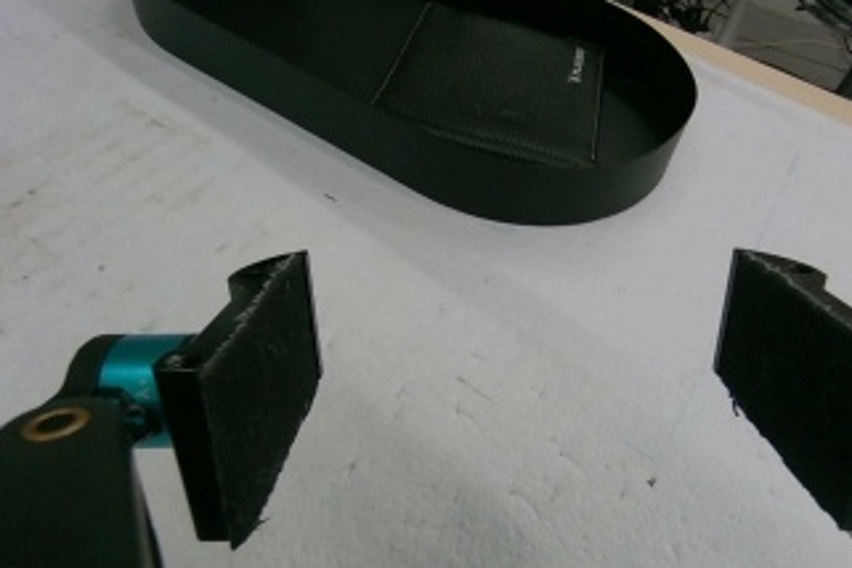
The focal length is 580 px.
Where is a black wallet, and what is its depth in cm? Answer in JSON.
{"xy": [502, 88], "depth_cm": 27.2}
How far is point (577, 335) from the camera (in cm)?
20.1
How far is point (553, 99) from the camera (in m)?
0.272
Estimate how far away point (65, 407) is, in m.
0.069
